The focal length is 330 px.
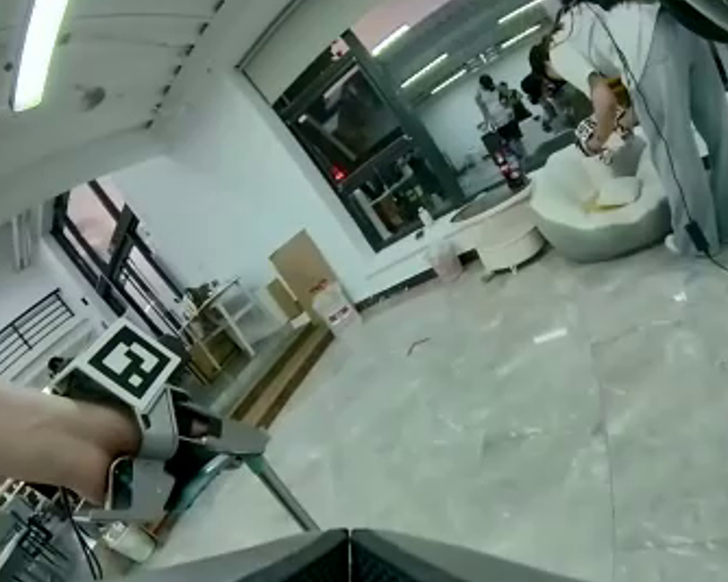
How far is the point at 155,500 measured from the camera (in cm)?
20.6

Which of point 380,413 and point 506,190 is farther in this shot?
point 506,190

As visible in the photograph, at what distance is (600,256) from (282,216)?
2573mm

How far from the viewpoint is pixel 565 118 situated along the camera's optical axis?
7.213 feet

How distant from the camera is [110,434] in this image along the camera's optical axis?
19.8 centimetres

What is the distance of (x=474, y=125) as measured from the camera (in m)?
2.520

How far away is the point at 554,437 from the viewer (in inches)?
33.99

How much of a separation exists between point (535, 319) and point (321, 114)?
8.084ft

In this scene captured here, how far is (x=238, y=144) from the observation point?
2920 millimetres

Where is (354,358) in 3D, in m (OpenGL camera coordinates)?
(-0.070, -0.478, -2.318)

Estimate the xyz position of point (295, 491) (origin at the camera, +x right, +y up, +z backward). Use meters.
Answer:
(-0.328, -0.933, -1.344)

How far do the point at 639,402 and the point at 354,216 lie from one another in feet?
8.908

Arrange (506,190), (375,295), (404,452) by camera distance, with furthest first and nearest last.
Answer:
(375,295) → (506,190) → (404,452)

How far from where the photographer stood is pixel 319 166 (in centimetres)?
304.2

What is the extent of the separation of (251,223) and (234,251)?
0.465 metres

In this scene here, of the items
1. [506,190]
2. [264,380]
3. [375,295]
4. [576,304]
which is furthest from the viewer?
[375,295]

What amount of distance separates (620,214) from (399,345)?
142.7cm

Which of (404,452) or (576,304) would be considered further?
(576,304)

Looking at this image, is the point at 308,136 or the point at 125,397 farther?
the point at 308,136

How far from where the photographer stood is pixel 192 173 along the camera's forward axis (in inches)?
127.17

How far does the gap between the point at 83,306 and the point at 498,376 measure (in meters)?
7.797

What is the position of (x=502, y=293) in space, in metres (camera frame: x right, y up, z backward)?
(0.809, 0.008, -1.883)

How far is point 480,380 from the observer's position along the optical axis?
1.322 meters
